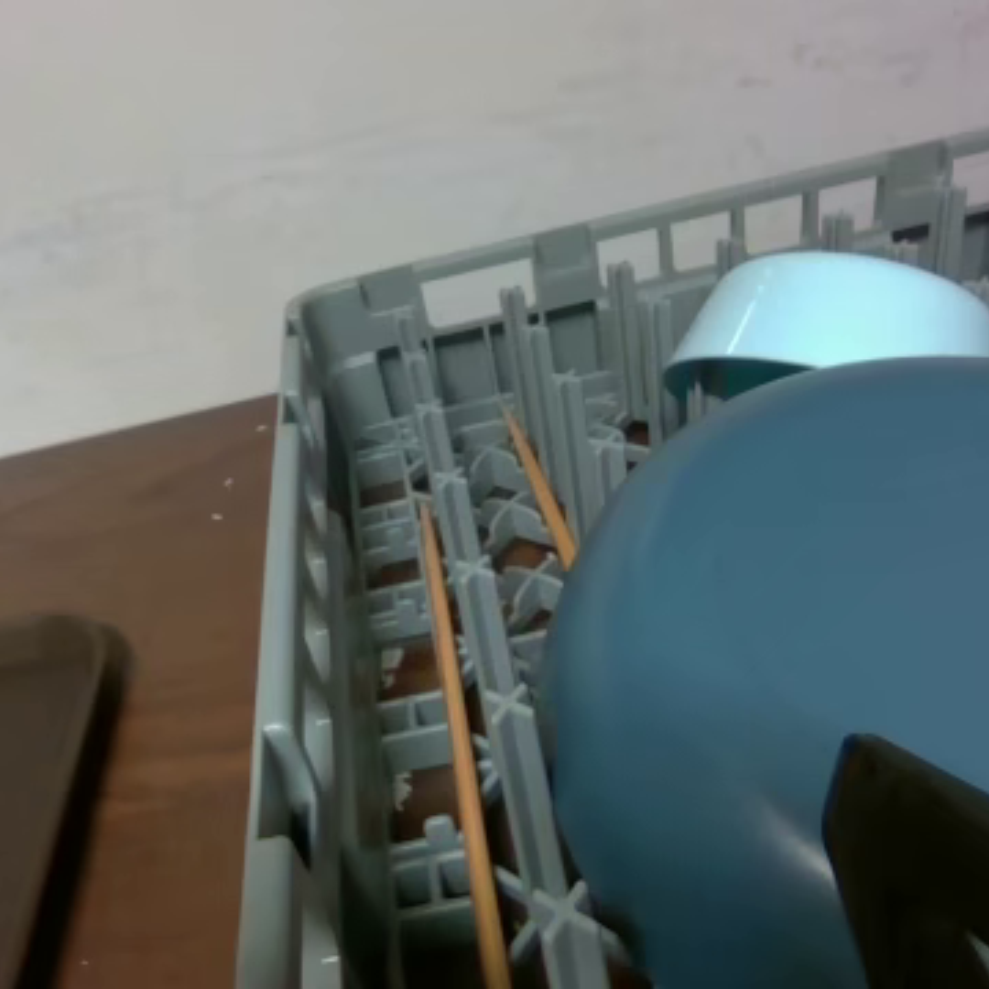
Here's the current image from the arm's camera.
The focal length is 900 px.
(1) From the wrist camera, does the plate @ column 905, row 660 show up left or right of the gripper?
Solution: right
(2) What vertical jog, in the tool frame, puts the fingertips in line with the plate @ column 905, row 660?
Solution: 1.1 inches down
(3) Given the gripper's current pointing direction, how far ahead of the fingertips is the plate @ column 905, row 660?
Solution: around 2.7 inches
